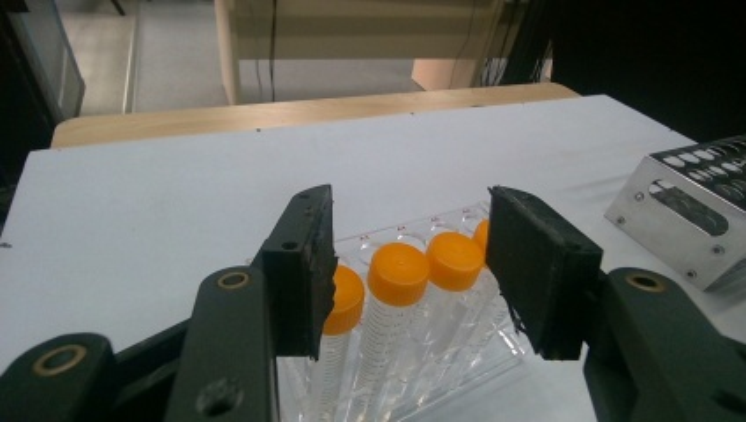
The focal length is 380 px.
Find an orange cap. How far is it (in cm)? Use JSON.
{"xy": [396, 275], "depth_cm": 12.8}
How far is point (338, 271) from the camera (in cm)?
12.4
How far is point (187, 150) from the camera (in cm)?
37.2
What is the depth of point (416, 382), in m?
0.198
